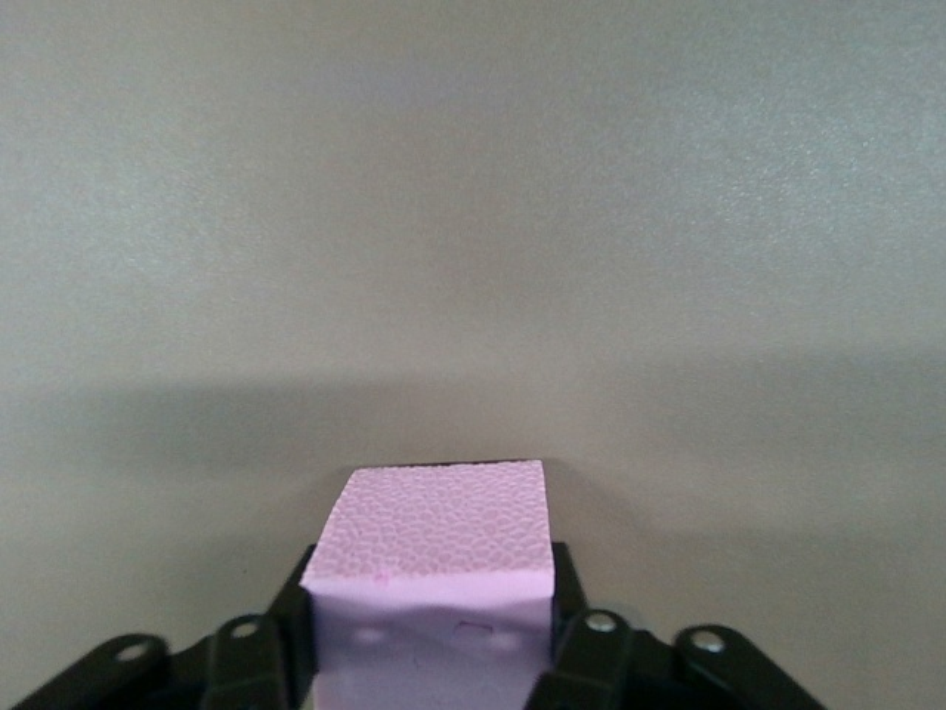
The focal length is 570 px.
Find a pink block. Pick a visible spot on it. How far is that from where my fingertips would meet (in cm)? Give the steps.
Where the fingertips would meet: at (439, 565), depth ≈ 16.4 cm
Pink block: at (429, 577), depth ≈ 12.5 cm
Ahead = object depth - fingertip depth = 12.5 - 16.4 = -3.9 cm
Right of the fingertips ≈ 0.0 cm
Down from the fingertips ≈ -1.2 cm
Distance = √(ahead² + right² + down²) = √((-3.9)² + 0.0² + (-1.2)²) = 4.1 cm
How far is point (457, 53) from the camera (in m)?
0.160
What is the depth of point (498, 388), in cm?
17.3
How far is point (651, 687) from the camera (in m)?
0.103
